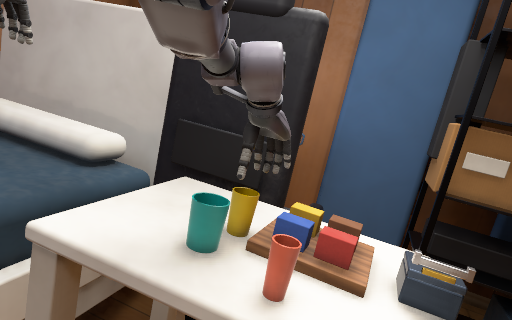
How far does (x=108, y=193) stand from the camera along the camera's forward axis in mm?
1288

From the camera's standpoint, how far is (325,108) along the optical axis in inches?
100.43

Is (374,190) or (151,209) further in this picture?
(374,190)

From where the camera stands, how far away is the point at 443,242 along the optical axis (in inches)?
68.04

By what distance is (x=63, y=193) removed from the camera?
3.668ft

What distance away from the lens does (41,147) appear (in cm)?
150.6

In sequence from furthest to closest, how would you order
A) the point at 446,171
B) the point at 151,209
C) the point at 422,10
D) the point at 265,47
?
the point at 422,10
the point at 446,171
the point at 151,209
the point at 265,47

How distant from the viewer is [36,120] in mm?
1462

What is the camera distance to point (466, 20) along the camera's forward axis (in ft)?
6.74

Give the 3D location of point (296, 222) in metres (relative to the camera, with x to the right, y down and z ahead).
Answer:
(0.075, 0.116, 0.638)

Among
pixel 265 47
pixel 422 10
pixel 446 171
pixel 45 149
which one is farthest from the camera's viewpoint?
pixel 422 10

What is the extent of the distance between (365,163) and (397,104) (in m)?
0.44

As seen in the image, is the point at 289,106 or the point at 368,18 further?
the point at 368,18

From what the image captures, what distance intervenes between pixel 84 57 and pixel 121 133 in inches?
17.43

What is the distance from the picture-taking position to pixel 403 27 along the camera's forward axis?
2.17 m

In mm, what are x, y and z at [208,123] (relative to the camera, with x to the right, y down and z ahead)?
(-152, -117, 1102)

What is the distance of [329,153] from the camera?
2.45 meters

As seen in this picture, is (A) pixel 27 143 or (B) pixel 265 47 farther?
(A) pixel 27 143

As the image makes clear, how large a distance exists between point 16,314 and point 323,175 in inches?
76.50

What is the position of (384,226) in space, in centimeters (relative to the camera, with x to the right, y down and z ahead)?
(87.7, 45.4, 234.6)

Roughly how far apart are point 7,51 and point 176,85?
4.808ft

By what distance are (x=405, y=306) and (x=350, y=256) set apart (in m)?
0.12

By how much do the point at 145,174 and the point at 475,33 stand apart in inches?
75.51
